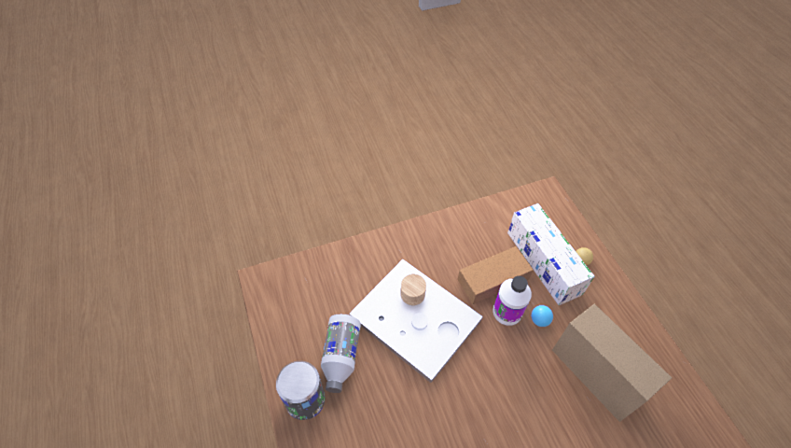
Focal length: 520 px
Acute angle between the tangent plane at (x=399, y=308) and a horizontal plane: 0 deg
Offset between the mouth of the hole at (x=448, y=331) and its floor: 0.010 metres
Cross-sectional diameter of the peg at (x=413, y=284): 0.054 metres
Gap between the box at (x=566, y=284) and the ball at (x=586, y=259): 0.028 metres
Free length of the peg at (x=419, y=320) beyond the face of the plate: 0.010 metres
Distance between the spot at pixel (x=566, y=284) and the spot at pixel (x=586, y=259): 0.123 metres
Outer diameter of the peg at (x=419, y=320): 0.033 metres
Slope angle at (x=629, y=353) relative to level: 0 deg
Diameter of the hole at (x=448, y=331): 0.043 metres
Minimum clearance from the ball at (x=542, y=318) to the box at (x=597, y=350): 0.039 metres
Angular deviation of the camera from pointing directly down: 36 deg
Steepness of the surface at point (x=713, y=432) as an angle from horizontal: 0 deg
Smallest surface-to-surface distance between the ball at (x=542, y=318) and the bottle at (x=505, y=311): 0.016 metres
